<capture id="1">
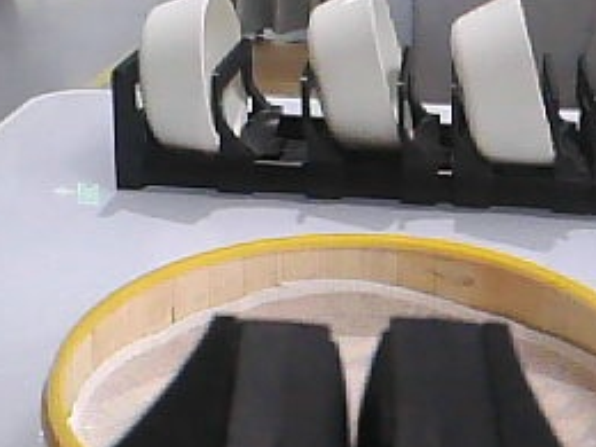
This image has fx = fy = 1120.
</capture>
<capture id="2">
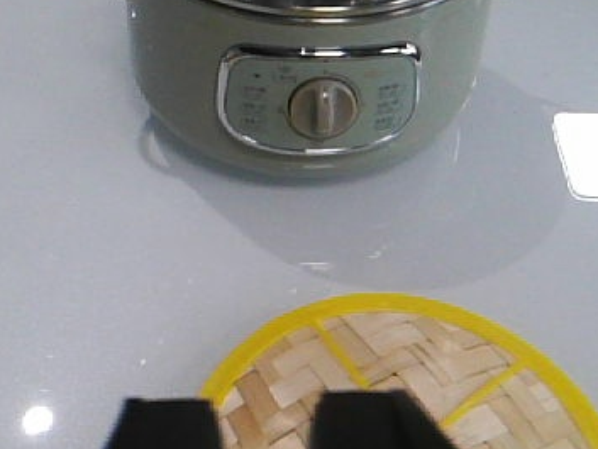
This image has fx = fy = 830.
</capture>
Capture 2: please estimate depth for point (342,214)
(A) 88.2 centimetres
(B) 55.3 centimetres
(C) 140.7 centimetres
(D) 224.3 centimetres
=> B
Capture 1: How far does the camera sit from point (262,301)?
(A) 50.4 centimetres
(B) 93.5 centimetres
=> A
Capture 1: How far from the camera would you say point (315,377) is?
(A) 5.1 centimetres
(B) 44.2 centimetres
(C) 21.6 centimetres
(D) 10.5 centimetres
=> D
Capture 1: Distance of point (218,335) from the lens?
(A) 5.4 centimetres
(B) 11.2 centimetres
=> B
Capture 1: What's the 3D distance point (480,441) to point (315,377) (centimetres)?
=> 1.8 centimetres
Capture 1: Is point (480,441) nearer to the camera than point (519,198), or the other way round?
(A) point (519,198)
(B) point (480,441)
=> B
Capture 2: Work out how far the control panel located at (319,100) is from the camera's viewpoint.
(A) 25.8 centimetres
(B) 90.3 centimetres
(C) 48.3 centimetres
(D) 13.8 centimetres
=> C
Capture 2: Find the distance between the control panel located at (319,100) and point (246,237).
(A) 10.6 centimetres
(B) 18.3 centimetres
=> A
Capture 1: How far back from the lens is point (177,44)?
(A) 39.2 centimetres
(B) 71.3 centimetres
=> B
